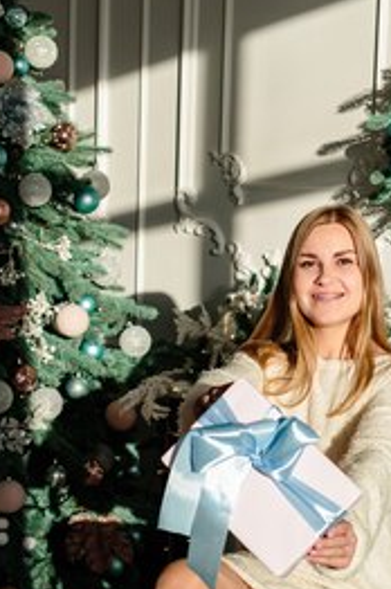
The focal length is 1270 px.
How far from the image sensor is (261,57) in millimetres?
4413

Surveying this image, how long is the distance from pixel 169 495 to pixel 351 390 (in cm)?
61

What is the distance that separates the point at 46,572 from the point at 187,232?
1.47m

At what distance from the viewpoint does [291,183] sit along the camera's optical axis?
4.30 meters

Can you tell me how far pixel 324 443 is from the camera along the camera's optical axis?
2826 millimetres

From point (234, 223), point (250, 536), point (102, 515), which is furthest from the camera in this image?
point (234, 223)

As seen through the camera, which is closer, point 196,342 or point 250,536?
point 250,536

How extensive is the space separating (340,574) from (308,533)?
29 cm

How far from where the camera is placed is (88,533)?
3.64m

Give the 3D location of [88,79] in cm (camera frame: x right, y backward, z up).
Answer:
(-41, -504, 81)

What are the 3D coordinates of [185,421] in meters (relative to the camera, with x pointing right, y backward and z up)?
(-0.02, -2.96, -0.30)

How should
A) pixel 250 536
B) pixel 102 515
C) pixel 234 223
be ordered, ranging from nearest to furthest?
pixel 250 536
pixel 102 515
pixel 234 223

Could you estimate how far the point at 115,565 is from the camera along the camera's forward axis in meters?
3.62

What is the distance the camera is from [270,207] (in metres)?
4.37

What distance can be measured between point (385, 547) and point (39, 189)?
152 centimetres

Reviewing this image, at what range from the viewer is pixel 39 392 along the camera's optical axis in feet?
12.1

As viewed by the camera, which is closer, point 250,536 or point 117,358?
point 250,536

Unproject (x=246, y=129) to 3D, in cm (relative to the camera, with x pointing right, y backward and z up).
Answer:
(17, -444, 56)

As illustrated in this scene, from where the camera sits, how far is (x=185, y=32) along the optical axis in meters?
4.65

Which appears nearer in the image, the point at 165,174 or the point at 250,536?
the point at 250,536

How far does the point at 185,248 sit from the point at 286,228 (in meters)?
0.47

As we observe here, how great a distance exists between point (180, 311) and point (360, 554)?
2109 millimetres

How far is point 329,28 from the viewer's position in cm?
420
